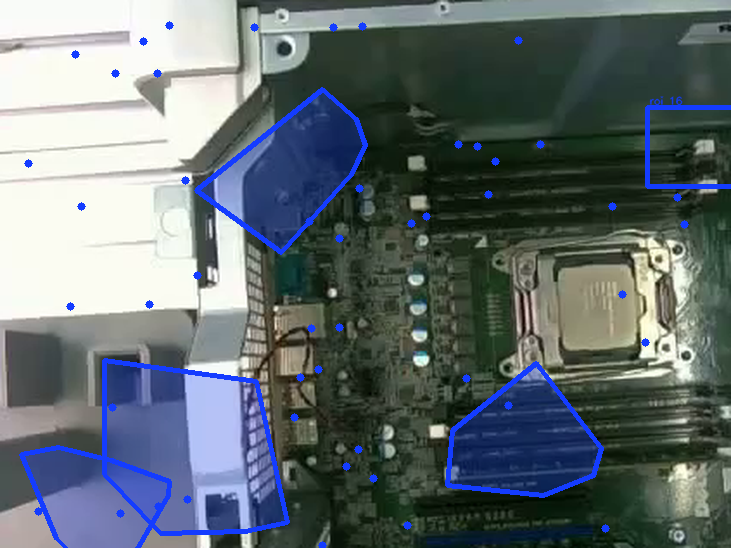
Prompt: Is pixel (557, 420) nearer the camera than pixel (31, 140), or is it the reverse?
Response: Pixel (557, 420) is closer to the camera.

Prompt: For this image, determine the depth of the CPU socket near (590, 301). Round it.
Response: The CPU socket near (590, 301) sits about 34 centimetres away.

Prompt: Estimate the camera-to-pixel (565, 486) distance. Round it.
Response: That's 34 centimetres.

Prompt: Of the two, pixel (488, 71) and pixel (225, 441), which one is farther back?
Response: Pixel (488, 71), I'd say.

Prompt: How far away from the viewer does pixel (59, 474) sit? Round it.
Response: The camera is 35 centimetres from pixel (59, 474).

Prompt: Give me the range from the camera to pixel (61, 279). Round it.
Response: Somewhere near 39 centimetres.

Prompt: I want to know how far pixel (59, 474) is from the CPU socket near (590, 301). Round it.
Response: Looks like 28 centimetres.

